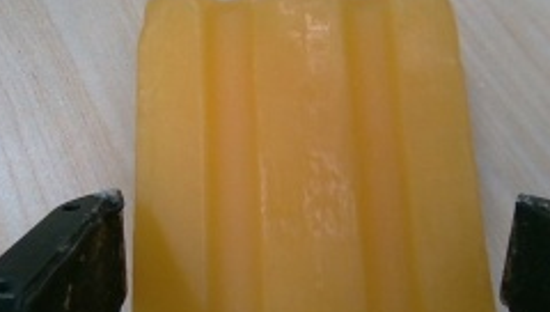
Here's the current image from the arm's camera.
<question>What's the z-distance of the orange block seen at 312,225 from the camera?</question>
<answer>Approximately 10 centimeters</answer>
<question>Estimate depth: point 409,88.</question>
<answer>Approximately 11 centimeters</answer>
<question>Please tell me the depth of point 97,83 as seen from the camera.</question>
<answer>Approximately 14 centimeters</answer>
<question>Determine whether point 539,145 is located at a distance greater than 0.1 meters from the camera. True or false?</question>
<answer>True</answer>
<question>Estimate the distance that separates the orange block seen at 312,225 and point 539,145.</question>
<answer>Approximately 7 centimeters</answer>
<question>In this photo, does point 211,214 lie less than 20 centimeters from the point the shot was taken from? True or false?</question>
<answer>True</answer>
